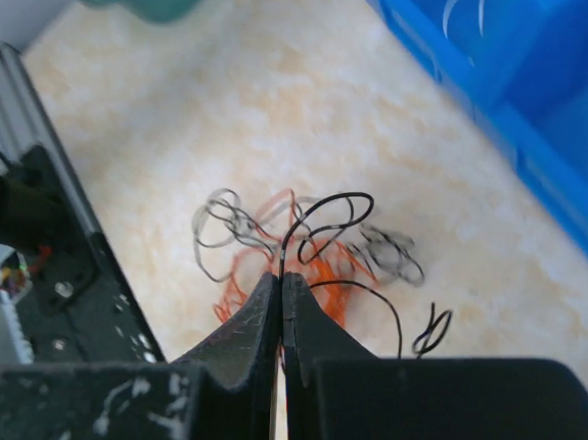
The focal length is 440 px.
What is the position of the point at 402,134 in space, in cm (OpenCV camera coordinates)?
(8.3, -6.6, 33.8)

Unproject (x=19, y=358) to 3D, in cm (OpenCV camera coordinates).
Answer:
(-26.3, 13.4, 42.3)

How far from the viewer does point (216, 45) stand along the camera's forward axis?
0.443m

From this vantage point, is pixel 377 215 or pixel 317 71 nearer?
pixel 377 215

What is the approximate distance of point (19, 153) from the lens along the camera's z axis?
1.692 ft

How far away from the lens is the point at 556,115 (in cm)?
29.5

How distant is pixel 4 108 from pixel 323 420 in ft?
2.164

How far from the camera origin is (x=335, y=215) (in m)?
0.342

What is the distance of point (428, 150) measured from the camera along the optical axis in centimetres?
32.6

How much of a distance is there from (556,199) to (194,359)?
0.243 meters

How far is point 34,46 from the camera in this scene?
0.574 m

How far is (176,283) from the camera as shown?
382 mm

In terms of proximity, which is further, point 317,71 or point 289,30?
point 289,30

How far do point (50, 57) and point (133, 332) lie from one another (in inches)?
15.06

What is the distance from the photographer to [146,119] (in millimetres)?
453

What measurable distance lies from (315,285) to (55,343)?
25.4cm

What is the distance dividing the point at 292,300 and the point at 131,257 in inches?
13.13

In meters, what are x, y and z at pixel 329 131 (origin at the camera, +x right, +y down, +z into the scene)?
(0.029, -0.073, 0.364)

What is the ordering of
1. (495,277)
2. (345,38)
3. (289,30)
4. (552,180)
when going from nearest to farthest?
1. (552,180)
2. (495,277)
3. (345,38)
4. (289,30)

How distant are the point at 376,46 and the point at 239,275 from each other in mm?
222

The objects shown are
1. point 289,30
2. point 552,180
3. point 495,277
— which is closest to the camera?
point 552,180

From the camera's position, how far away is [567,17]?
21.4 cm

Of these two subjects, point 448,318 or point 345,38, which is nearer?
point 448,318
